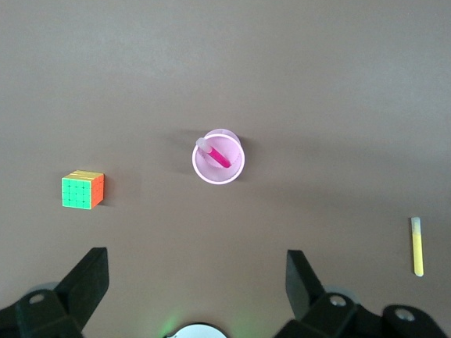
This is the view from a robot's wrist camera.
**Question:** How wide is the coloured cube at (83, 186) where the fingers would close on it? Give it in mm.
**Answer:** 78

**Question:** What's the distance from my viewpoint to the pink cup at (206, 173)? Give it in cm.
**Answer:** 55.4

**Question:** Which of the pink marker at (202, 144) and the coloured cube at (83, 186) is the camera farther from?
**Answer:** coloured cube

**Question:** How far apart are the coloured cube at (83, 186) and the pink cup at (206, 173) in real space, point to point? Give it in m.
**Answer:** 0.245

